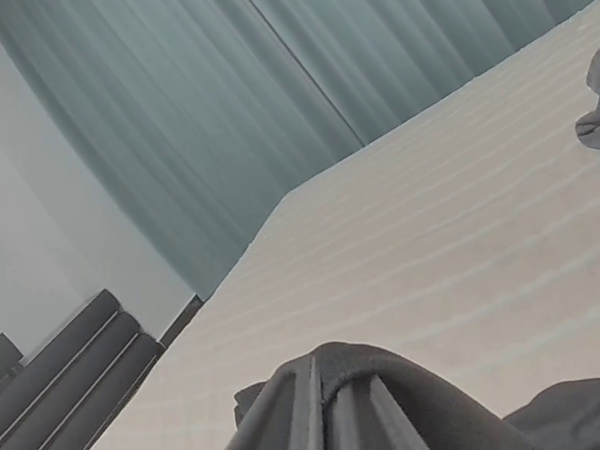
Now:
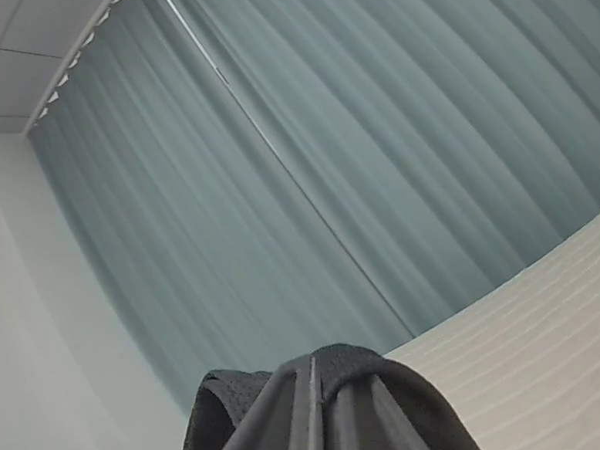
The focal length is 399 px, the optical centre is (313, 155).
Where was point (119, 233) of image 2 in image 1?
[70, 71]
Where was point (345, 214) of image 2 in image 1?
[295, 26]
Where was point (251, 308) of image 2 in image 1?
[206, 131]
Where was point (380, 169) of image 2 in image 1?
out of view
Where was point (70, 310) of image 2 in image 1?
[30, 156]
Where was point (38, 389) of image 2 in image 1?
[9, 239]
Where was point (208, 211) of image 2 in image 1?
[157, 34]
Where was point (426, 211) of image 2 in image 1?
[379, 23]
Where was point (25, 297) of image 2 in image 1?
out of view
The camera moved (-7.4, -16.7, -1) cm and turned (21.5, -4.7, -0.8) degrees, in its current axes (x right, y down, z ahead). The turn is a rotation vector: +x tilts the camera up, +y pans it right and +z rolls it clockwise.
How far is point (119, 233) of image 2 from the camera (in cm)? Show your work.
Same point in image 1: (70, 71)
Lens distortion: too large to triangulate
Depth by eye ≈ 236.7 cm
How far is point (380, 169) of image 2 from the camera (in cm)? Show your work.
Same point in image 1: out of view, so can't triangulate
Depth by eye ≈ 175.2 cm
